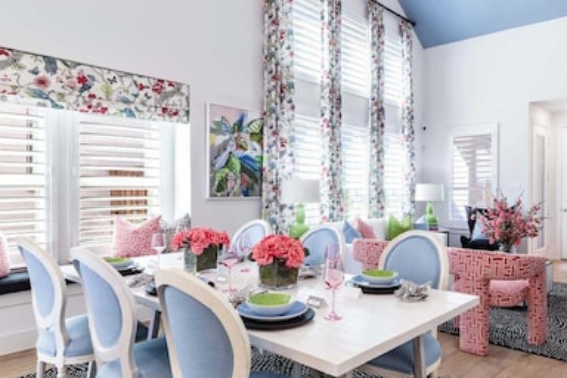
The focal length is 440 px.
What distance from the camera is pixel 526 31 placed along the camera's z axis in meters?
6.16

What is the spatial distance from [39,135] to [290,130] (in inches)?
95.9

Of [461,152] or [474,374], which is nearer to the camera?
[474,374]

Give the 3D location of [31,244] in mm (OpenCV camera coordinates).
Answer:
(-1175, 263, 2268)

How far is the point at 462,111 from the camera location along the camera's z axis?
692cm

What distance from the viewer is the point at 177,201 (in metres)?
4.47

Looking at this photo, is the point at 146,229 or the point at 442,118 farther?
the point at 442,118

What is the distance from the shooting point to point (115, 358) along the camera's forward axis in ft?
6.08

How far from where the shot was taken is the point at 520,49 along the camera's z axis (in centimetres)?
623

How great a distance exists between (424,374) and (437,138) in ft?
19.7

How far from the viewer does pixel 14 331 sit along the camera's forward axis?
3.48 metres

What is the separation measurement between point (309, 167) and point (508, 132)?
3259 mm

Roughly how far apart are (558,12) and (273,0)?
4022 millimetres

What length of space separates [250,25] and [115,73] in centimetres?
162

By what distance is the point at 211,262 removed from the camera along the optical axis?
8.05ft

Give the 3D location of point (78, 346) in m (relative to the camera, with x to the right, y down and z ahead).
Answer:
(-0.97, 0.76, 2.27)

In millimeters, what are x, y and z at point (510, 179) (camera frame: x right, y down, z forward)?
(3450, -147, 6319)

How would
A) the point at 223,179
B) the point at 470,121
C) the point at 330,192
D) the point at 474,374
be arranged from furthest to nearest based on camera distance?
the point at 470,121, the point at 330,192, the point at 223,179, the point at 474,374

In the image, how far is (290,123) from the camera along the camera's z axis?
5.13m

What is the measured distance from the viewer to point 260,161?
4.95 m

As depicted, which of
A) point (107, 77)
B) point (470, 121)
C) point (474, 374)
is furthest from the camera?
point (470, 121)

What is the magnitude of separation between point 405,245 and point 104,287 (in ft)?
4.77

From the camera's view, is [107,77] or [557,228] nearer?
[107,77]
